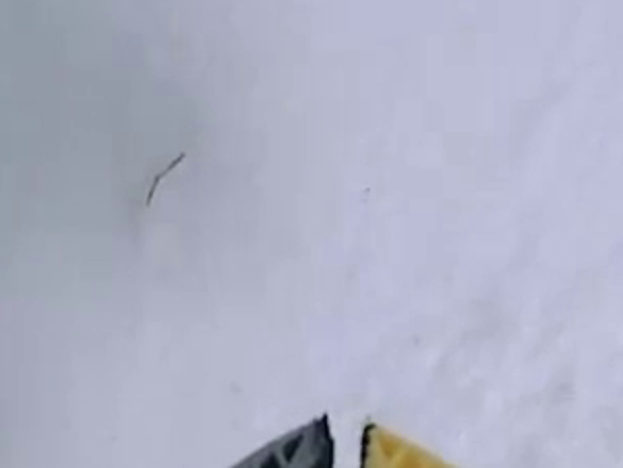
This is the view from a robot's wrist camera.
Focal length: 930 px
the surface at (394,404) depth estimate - 8 inches.
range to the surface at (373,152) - 9 inches.
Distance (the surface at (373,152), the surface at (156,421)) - 3 inches.
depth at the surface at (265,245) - 9 inches.
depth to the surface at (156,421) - 8 inches.
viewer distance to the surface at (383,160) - 9 inches.
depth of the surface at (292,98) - 9 inches.
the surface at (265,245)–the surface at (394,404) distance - 2 inches.
